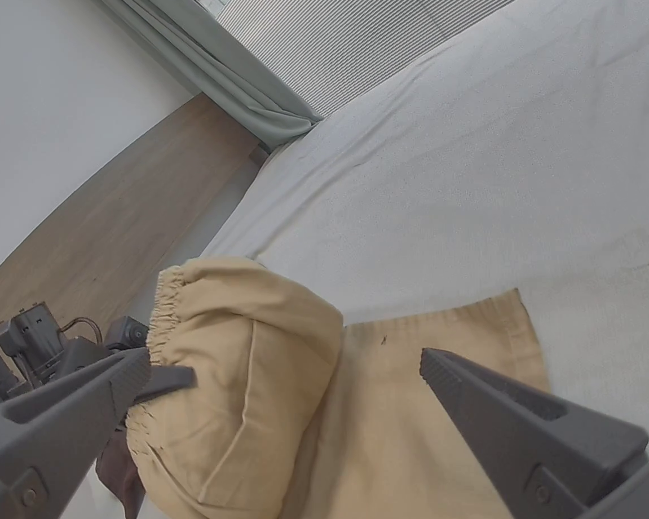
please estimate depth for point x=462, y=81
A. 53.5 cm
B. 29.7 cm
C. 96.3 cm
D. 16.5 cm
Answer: A. 53.5 cm
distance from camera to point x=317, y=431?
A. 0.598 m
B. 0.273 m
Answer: B. 0.273 m
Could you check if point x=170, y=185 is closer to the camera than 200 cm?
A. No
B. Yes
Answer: B. Yes
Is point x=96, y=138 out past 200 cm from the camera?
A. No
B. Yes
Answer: A. No
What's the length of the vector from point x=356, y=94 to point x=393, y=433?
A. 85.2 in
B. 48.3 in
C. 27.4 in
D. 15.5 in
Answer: B. 48.3 in
